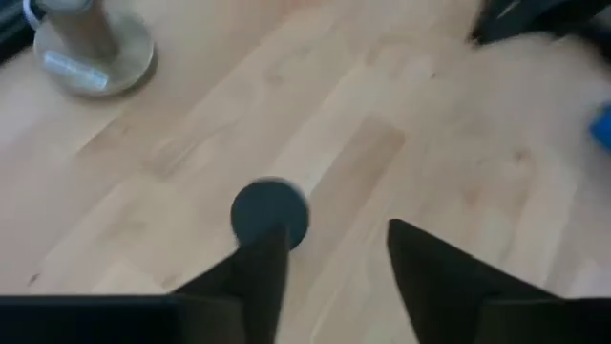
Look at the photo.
What is the distance between the camera and point column 457, row 21? Roughly is fine. Answer: ~393 millimeters
Work out how far point column 256, row 277 is from the camera's viewpoint. Roughly is fine. Answer: ~66 millimeters
between point column 308, row 266 and point column 407, row 58 which is further from camera Answer: point column 407, row 58
Taking depth into account, what's the distance between point column 308, row 266 and point column 59, row 232? Roughly is fine. Answer: ~204 millimeters
Point column 59, row 232 vs point column 520, row 67: is the first one nearer the camera? Reply YES or NO. Answer: YES
